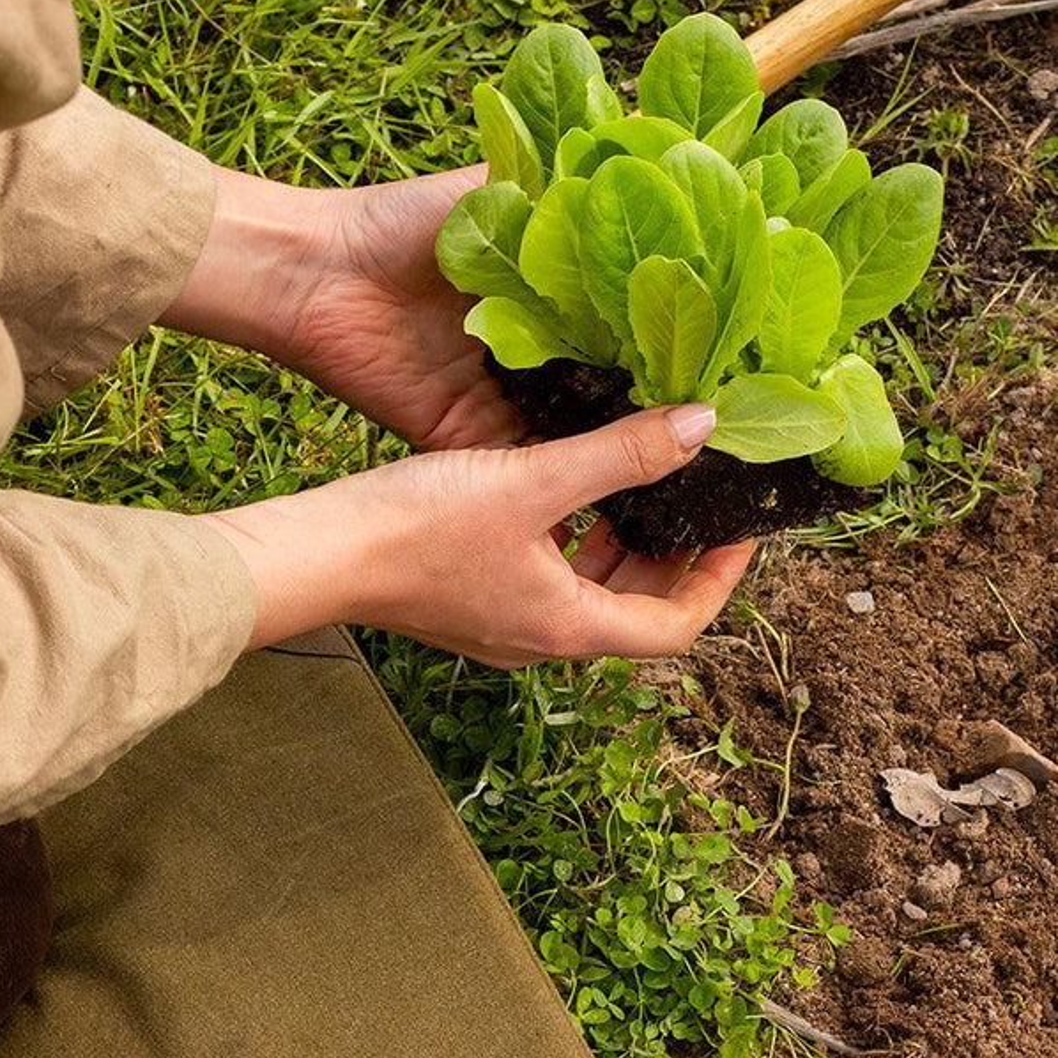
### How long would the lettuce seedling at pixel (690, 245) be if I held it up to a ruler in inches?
7.7

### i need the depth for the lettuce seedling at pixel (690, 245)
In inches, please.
37.2

